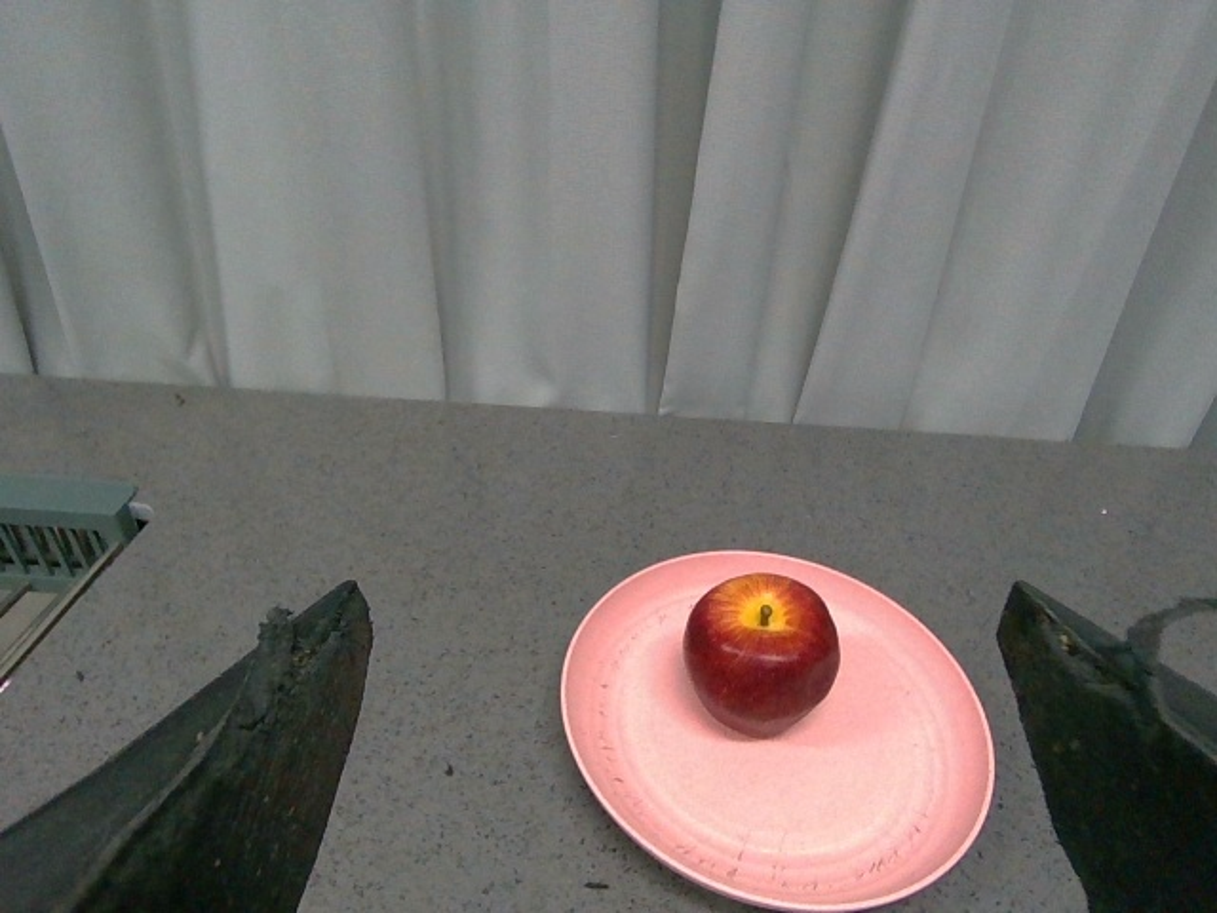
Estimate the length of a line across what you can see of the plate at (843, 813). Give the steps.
True span ≈ 22.0 cm
Endpoints: (576, 631), (977, 832)
Span in the image = √((977 - 576)² + (832 - 631)²) = 449 px
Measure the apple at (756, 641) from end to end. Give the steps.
True span ≈ 7.7 cm
Endpoints: (726, 580), (796, 720)
Span in the image = √((796 - 726)² + (720 - 580)²) = 157 px
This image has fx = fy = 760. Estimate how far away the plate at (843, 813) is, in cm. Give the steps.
Depth = focal length · true span / span in the image = 760 · 22.0 / 449 = 37.2 cm
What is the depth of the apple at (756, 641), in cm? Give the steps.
Depth = focal length · true span / span in the image = 760 · 7.7 / 157 = 37.3 cm
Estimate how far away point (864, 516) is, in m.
0.592
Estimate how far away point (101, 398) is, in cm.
68.6
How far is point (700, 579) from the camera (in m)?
0.486
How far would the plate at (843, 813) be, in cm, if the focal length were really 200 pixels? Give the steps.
Depth = focal length · true span / span in the image = 200 · 22.0 / 449 = 9.8 cm
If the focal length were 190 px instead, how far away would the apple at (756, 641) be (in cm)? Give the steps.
Depth = focal length · true span / span in the image = 190 · 7.7 / 157 = 9.3 cm
